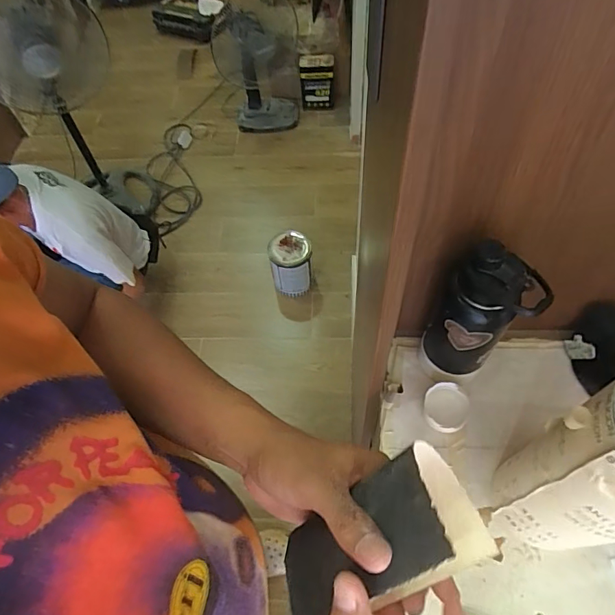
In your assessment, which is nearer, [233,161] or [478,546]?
[478,546]

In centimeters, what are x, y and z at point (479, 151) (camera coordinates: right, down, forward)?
(17.2, -15.7, 45.1)

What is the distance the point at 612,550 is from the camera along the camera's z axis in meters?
0.546

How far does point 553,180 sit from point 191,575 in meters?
0.466

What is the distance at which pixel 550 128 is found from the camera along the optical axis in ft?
1.326

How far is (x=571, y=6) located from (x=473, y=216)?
0.215m

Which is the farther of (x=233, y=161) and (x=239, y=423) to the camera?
(x=233, y=161)

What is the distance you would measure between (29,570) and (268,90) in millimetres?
2621

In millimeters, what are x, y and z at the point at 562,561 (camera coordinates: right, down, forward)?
(311, 310, 548)

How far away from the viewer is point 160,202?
7.498ft

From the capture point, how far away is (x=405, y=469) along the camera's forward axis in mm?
266

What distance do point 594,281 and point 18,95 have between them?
2129mm

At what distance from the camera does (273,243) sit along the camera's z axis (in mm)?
1683

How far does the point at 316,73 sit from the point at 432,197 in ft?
7.336

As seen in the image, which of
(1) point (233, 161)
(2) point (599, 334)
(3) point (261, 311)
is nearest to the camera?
(2) point (599, 334)

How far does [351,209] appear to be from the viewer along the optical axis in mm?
2058

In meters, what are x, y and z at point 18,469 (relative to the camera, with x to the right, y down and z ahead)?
(-0.141, 0.079, 0.219)

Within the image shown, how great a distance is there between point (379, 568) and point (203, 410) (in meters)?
0.178

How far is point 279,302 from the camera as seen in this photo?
1.788 metres

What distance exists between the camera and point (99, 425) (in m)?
0.275

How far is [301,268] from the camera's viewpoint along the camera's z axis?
5.731 ft

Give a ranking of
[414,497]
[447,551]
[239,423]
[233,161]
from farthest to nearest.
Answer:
1. [233,161]
2. [239,423]
3. [414,497]
4. [447,551]

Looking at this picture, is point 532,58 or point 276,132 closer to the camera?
point 532,58
